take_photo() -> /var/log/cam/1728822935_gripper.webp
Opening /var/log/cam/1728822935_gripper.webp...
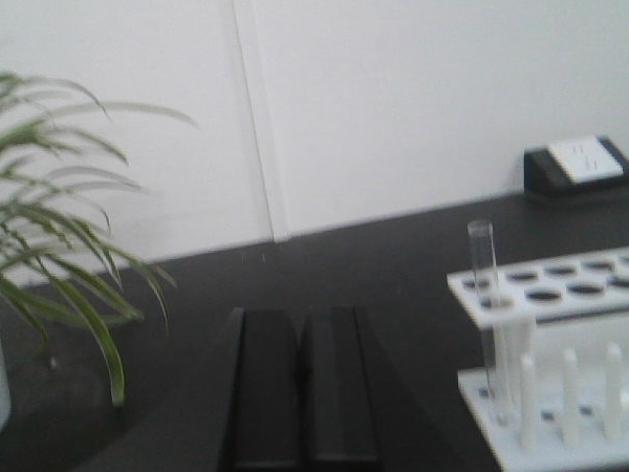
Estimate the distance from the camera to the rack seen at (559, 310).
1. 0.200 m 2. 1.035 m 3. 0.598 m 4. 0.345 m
4
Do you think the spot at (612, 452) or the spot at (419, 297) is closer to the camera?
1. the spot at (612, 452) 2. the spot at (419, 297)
1
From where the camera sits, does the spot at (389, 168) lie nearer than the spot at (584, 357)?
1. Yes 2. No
2
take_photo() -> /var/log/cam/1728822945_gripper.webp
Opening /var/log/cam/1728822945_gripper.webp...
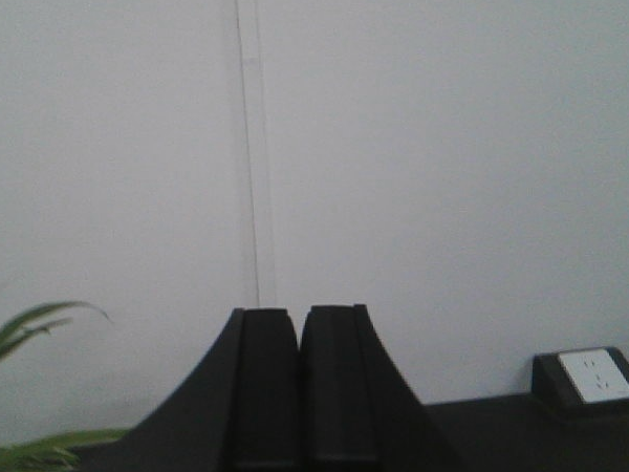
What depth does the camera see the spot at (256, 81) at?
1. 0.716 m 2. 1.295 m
1
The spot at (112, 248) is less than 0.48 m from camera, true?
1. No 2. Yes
1
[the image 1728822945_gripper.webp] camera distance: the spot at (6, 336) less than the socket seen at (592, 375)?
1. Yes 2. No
1
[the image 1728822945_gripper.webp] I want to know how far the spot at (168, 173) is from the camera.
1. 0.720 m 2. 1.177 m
1
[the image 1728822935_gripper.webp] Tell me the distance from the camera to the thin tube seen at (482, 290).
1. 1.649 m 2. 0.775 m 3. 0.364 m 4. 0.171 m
3
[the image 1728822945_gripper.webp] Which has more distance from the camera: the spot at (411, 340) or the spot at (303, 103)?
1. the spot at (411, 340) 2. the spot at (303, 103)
1
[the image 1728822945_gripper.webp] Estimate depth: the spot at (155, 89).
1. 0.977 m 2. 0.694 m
2
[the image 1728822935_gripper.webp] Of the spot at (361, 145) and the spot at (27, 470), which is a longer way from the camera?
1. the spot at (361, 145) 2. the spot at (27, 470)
1
